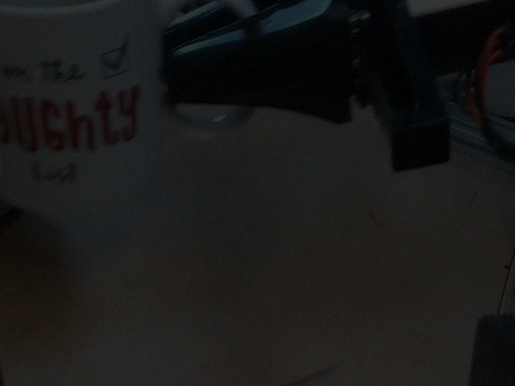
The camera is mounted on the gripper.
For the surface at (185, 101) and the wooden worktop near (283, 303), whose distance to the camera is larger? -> When the surface at (185, 101) and the wooden worktop near (283, 303) are compared by camera distance, the farther is the wooden worktop near (283, 303).
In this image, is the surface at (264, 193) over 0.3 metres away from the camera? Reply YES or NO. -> YES
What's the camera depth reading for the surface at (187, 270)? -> The estimated depth of the surface at (187, 270) from the camera is 0.469 metres.
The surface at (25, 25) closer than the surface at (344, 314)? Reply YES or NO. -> YES
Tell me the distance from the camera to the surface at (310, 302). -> Relative to the camera, the surface at (310, 302) sits at a depth of 0.471 metres.
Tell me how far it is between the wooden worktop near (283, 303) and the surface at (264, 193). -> The surface at (264, 193) lies at a distance from the wooden worktop near (283, 303) of about 0.099 metres.
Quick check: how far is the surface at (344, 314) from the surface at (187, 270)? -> The distance separating the surface at (344, 314) and the surface at (187, 270) is roughly 0.099 metres.
